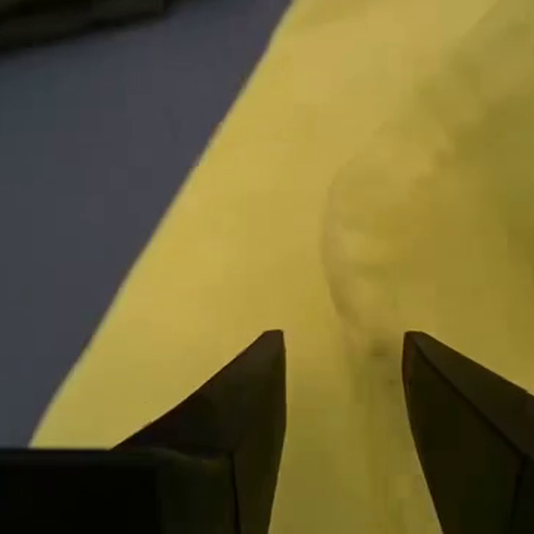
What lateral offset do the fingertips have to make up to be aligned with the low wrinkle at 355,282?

Right: 0.7 centimeters.

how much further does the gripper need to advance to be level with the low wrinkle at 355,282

3.5 centimeters.

